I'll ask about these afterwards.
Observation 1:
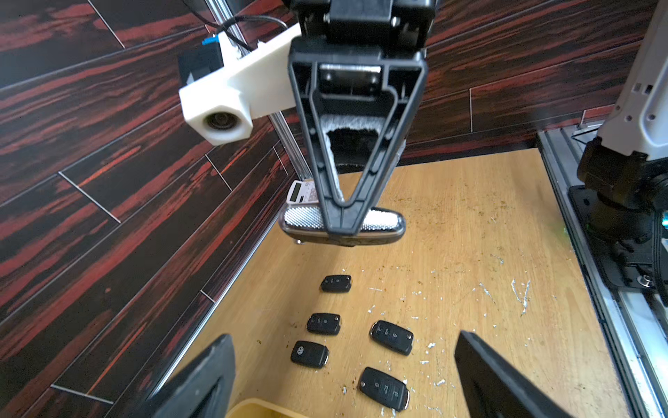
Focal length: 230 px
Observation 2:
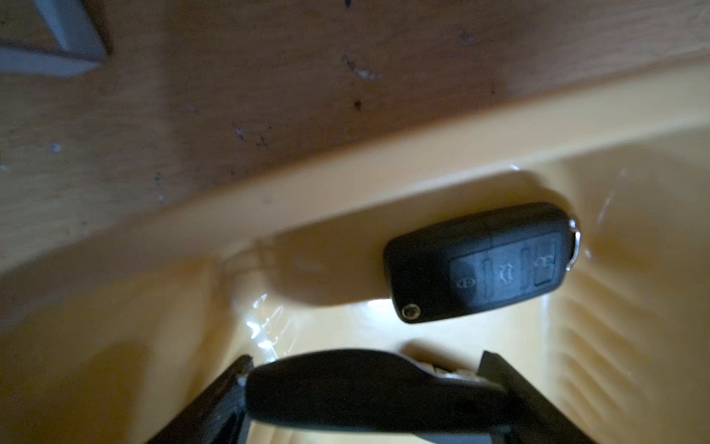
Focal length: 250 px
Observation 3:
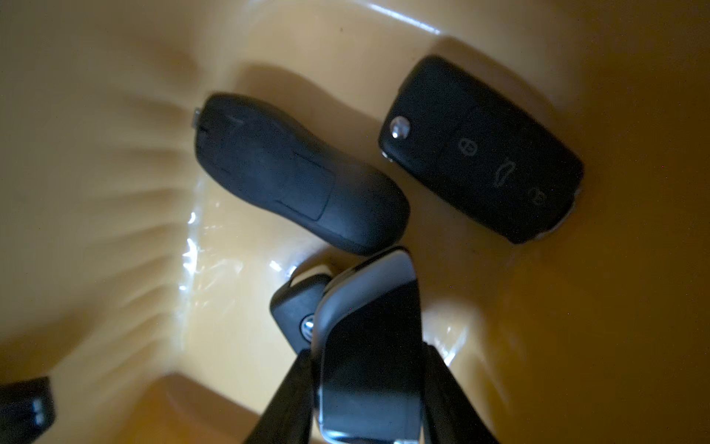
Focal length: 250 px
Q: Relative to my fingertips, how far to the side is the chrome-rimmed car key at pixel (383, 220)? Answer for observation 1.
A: Right by 1.9 centimeters.
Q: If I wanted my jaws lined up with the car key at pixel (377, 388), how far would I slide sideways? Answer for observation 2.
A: Right by 0.3 centimeters.
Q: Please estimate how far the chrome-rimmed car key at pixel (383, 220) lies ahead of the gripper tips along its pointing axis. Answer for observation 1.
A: 3.5 centimeters.
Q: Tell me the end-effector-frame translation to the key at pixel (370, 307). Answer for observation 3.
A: Right by 0.3 centimeters; up by 3.2 centimeters; back by 0.6 centimeters.
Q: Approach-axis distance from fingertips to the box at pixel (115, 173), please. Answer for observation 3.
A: 1.0 centimeters.
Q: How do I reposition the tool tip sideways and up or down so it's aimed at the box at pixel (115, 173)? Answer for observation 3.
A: Left by 7.4 centimeters; up by 6.6 centimeters.
